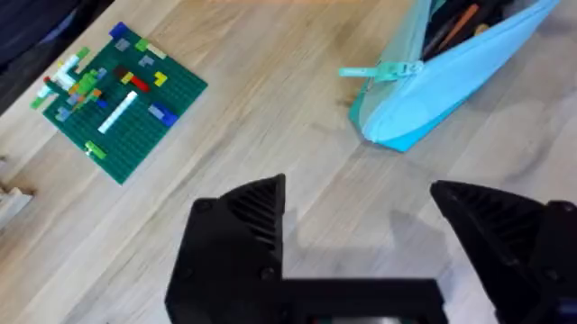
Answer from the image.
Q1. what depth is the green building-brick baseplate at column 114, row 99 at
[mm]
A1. The camera is 419 millimetres from the green building-brick baseplate at column 114, row 99.

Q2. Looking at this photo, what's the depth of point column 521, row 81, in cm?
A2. The camera is 36.0 centimetres from point column 521, row 81.

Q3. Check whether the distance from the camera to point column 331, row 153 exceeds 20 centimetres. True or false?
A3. True

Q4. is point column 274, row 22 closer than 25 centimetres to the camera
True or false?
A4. False

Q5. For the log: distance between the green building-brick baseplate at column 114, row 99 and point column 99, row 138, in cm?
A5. Straight line: 5.3 centimetres.

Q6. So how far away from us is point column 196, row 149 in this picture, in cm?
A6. Its depth is about 39.1 centimetres.

